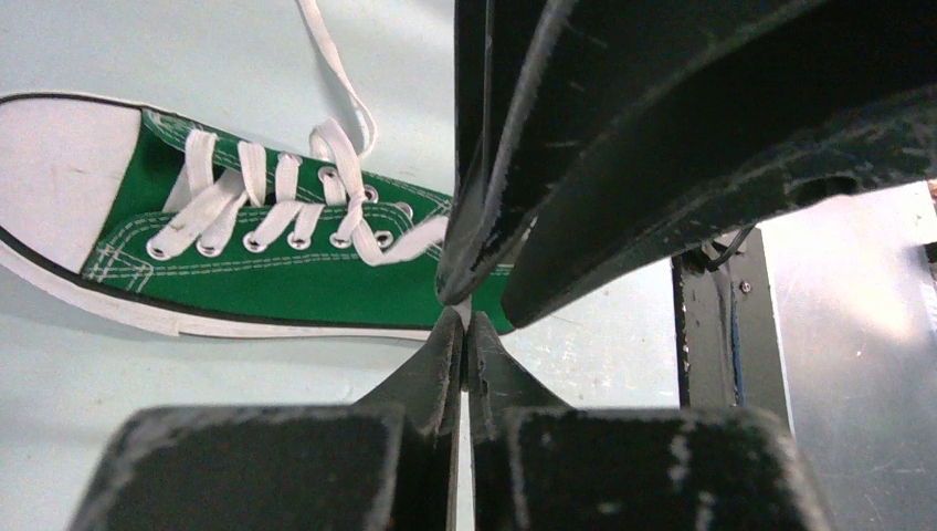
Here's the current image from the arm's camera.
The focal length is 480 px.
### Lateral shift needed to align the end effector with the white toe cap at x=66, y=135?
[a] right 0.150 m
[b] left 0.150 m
[b] left 0.150 m

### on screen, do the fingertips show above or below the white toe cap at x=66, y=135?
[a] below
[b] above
[a] below

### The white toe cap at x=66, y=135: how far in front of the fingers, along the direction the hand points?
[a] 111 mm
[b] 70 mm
[b] 70 mm

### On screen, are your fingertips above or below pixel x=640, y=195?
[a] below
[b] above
[a] below

